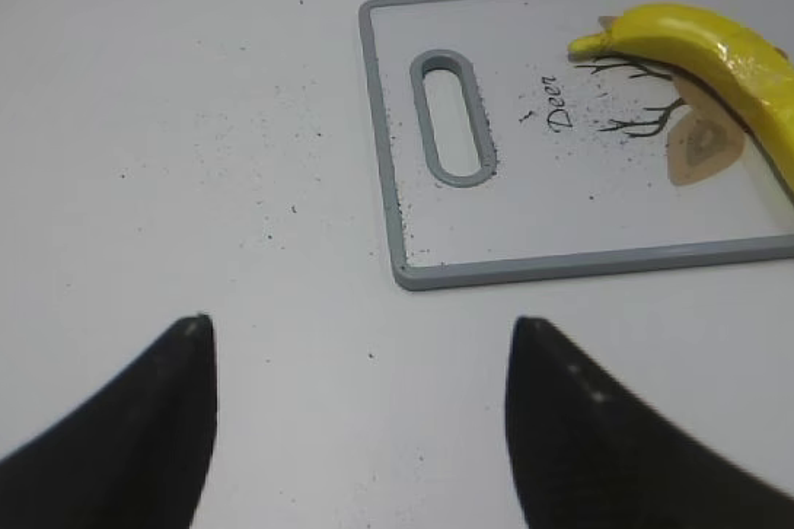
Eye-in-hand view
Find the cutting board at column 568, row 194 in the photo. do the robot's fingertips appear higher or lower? Lower.
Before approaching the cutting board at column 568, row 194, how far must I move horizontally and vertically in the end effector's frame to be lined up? Right 117 millimeters and down 72 millimeters.
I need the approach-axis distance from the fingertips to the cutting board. 266 millimeters.
